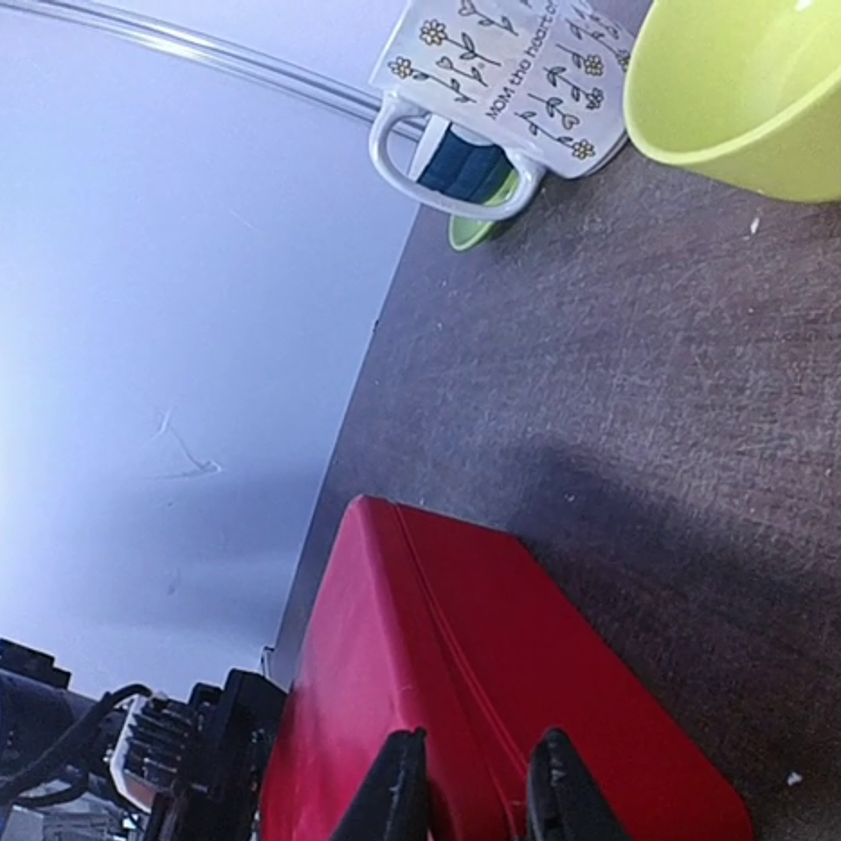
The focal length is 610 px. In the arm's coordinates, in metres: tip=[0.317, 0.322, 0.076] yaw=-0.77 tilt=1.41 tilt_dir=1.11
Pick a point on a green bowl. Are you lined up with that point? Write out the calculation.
Green bowl: at (744, 99)
Spot straight below the gripper: (705, 769)
Gap right in the image ≈ 0.098 m
Gap up in the image ≈ 0.150 m
Image right, in the arm's axes = (cos(yaw), sin(yaw)) = (cos(-0.77), sin(-0.77)) = (0.718, -0.696)
Image up, in the arm's axes = (-sin(yaw), cos(yaw)) = (0.696, 0.718)
Move = gap right * image right + gap up * image up = 0.098 * (0.718, -0.696) + 0.150 * (0.696, 0.718) = (0.175, 0.039) m
Target = tip + move = (0.317, 0.322) + (0.175, 0.039) = (0.492, 0.361) m
Distance to move = sqrt(0.175^2 + 0.039^2) = 0.179 m
Lined up (within 0.02 m)? 0.179 >= 0.02, so no
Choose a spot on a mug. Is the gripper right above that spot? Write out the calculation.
Mug: at (528, 72)
Spot straight below the gripper: (705, 769)
Gap right in the image ≈ 0.059 m (measured parallel to the ground, though from here the point appears left of the landing spot)
Gap up in the image ≈ 0.245 m
Image right, in the arm's axes = (cos(yaw), sin(yaw)) = (cos(-0.77), sin(-0.77)) = (0.718, -0.696)
Image up, in the arm's axes = (-sin(yaw), cos(yaw)) = (0.696, 0.718)
Move = gap right * image right + gap up * image up = 0.059 * (0.718, -0.696) + 0.245 * (0.696, 0.718) = (0.213, 0.135) m
Target = tip + move = (0.317, 0.322) + (0.213, 0.135) = (0.530, 0.457) m
Distance to move = sqrt(0.213^2 + 0.135^2) = 0.252 m
Lined up (within 0.02 m)? 0.252 >= 0.02, so no
